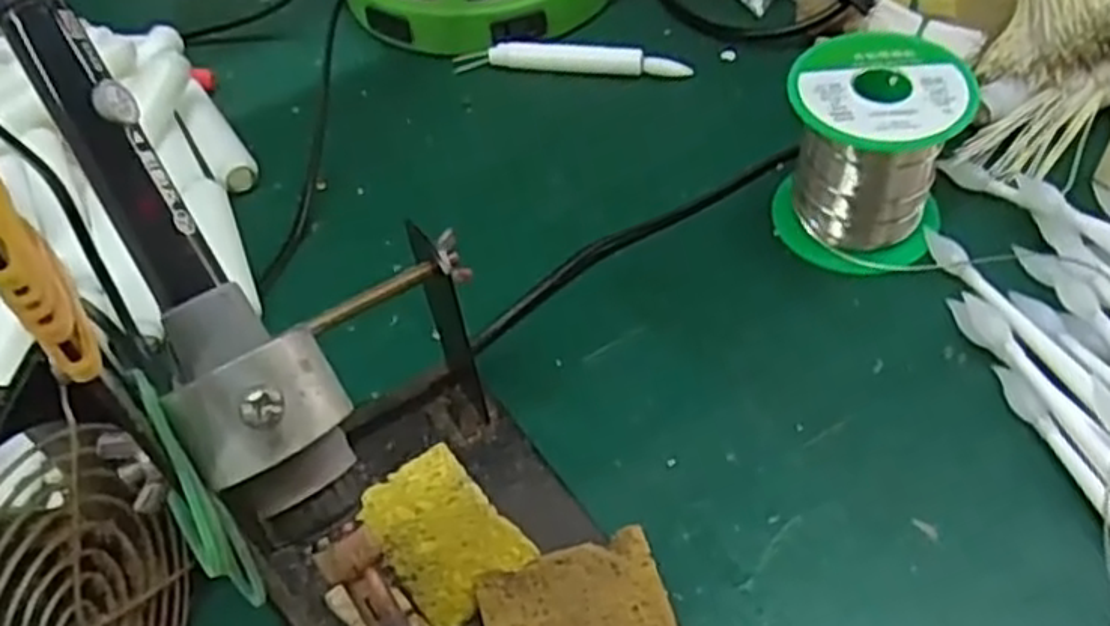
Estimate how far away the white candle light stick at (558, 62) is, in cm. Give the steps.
Edge pixels: (452, 61), (691, 67)
Physical size ~ 12.1 cm
Apparent size = sqrt((691 - 452)**2 + (67 - 61)**2) = 239 px
Focal length ~ 950 px
Depth = focal length * physical size / apparent size = 950 * 12.1 / 239 = 48.1 cm
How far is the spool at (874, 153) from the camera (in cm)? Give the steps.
Edge pixels: (874, 31), (874, 274)
Physical size ~ 9.8 cm
Apparent size = 274 - 31 = 243 px
Depth = focal length * physical size / apparent size = 950 * 9.8 / 243 = 38.3 cm
